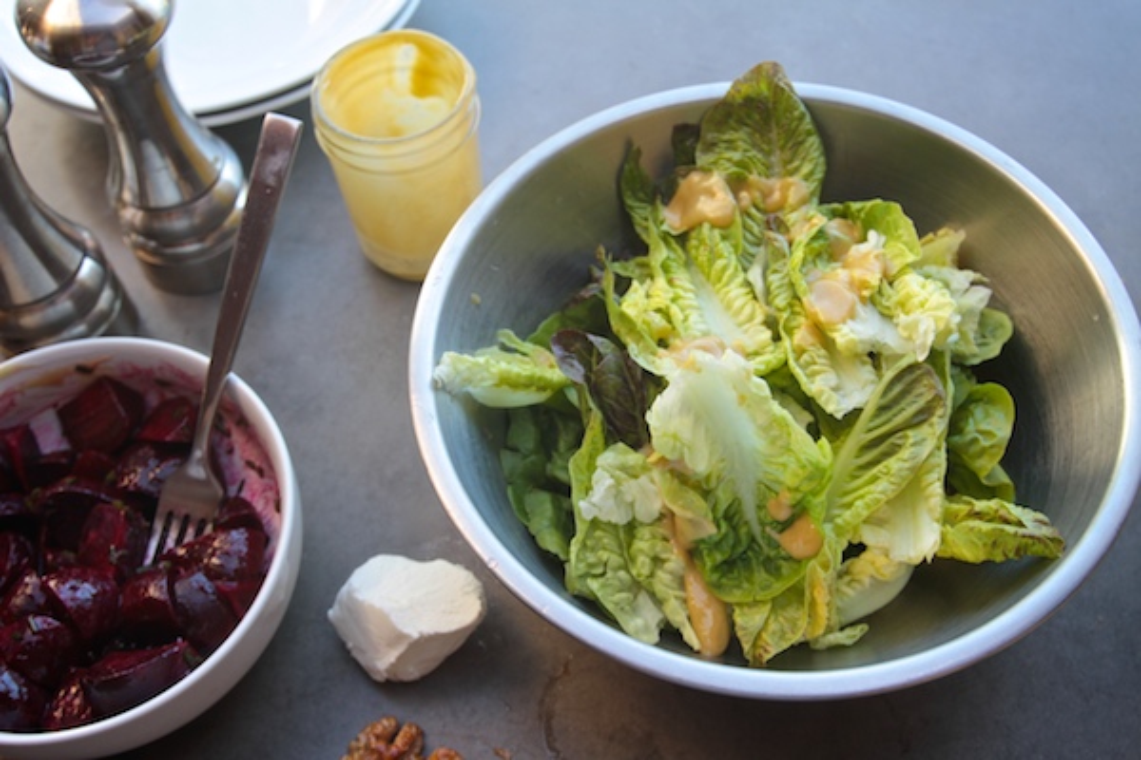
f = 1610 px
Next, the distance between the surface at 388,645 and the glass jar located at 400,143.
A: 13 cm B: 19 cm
B: 19 cm
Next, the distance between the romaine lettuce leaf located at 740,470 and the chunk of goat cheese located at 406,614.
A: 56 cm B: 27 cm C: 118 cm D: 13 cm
D: 13 cm
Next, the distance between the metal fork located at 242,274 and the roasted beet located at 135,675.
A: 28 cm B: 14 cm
B: 14 cm
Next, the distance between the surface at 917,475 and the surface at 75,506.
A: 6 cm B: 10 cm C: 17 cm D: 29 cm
D: 29 cm
